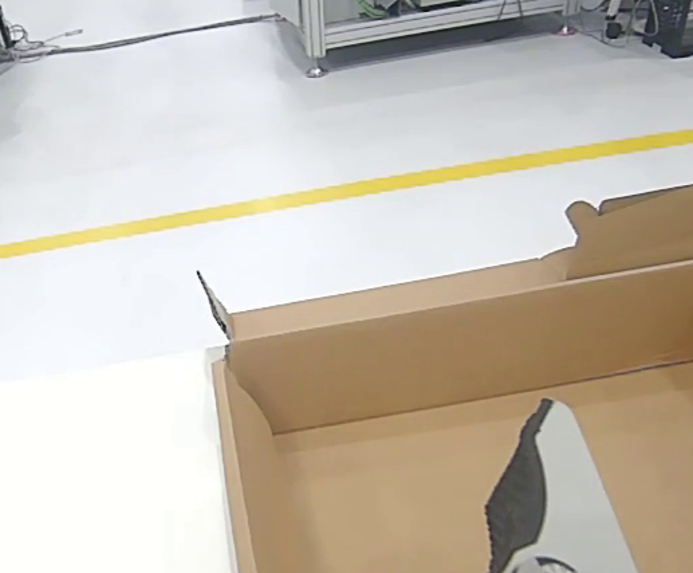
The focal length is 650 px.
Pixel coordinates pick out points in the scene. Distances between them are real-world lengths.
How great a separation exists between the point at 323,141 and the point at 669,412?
2.230 metres

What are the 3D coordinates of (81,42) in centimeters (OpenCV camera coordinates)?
(-163.7, -154.5, 392.9)

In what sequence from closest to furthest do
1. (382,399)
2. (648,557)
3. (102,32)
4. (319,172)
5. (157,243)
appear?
(648,557)
(382,399)
(157,243)
(319,172)
(102,32)

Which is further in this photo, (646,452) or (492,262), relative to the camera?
(492,262)

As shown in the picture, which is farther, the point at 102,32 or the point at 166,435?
the point at 102,32

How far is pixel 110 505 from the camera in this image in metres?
0.362

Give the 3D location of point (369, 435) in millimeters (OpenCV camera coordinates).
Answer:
(15, 91, 399)

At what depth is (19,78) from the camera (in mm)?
3601

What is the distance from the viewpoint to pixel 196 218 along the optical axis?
2.120m

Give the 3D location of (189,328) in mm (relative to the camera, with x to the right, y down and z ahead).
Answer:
(-404, 105, 1652)

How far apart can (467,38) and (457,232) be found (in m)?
1.714

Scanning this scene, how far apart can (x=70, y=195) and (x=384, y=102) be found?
1315mm

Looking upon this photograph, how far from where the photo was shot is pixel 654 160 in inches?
89.36

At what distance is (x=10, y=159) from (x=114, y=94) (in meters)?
0.711

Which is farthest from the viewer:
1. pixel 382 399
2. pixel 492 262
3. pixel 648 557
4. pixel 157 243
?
pixel 157 243

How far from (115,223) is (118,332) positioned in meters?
0.624

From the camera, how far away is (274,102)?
2.882 meters

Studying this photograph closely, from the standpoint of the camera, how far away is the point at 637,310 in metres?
0.430

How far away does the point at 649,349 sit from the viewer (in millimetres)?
439

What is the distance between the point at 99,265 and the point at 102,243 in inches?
5.17

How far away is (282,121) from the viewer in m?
2.716

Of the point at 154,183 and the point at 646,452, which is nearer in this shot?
the point at 646,452

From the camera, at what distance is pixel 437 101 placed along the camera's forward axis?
2.749m
